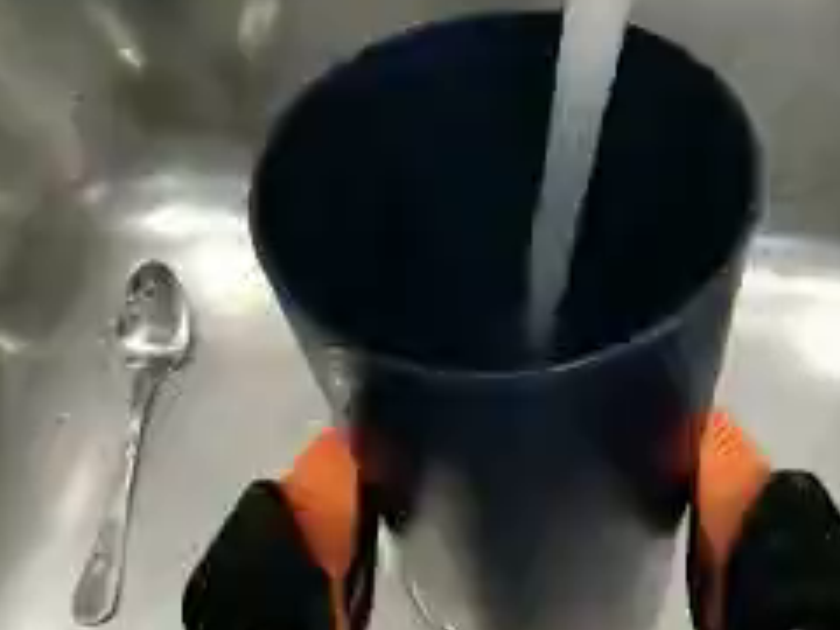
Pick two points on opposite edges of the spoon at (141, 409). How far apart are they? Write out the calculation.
Real span ≈ 16.8 cm
Edges: (109, 617), (164, 268)
Span in the image = √((164 − 109)² + (617 − 268)²) = 353 px
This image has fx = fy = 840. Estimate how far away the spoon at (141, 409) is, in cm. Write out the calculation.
Depth = focal length × real span / span in the image = 840 × 16.8 / 353 = 40.0 cm
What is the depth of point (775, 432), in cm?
43.2
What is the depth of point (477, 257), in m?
0.18
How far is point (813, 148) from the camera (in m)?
0.40
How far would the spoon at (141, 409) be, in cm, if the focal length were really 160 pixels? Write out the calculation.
Depth = focal length × real span / span in the image = 160 × 16.8 / 353 = 7.6 cm
